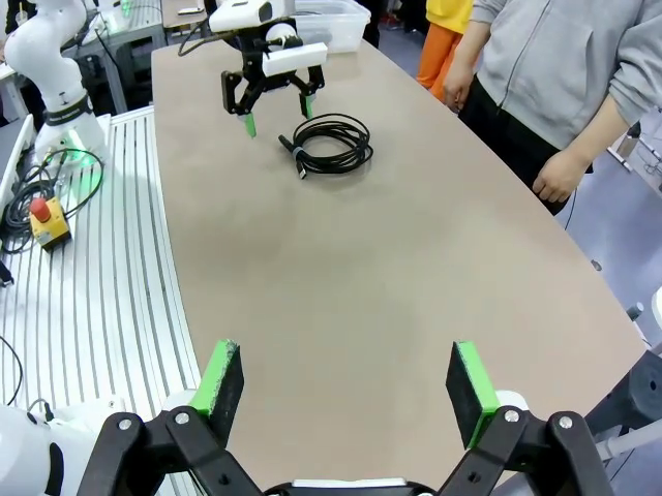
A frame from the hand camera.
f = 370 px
Q1. Which one is more distant from the lens: point (321, 402) or point (605, 442)?
A1. That would be point (605, 442).

Q2. distance from camera to point (106, 458) in centimetres? A rough figure will do.
A2. Looks like 7 centimetres.

Q3. Along the viewing direction, how far away is point (423, 153) in centimetres? A rough figure will do.
A3. It's about 64 centimetres away.

Q4. distance camera point (132, 141)
Report lengths in centimetres. A rough figure will do.
A4. I'd estimate 84 centimetres.

Q5. Which is more close to camera, point (292, 277) or point (501, 28)?
A5. That would be point (292, 277).

